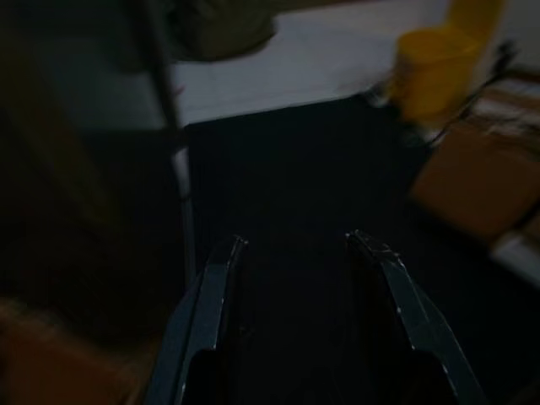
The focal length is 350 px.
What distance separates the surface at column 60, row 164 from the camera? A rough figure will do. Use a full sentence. The z-distance from the camera to the surface at column 60, row 164 is 430 mm.
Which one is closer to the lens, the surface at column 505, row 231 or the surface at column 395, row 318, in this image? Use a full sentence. Comparing the surface at column 505, row 231 and the surface at column 395, row 318, the smaller distance from the camera belongs to the surface at column 395, row 318.
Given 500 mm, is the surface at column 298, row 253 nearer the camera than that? Nope.
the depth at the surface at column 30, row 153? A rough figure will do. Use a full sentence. The surface at column 30, row 153 has a depth from the camera of 412 mm.
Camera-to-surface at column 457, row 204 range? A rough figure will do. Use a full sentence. The picture puts the surface at column 457, row 204 at a depth of 890 mm.
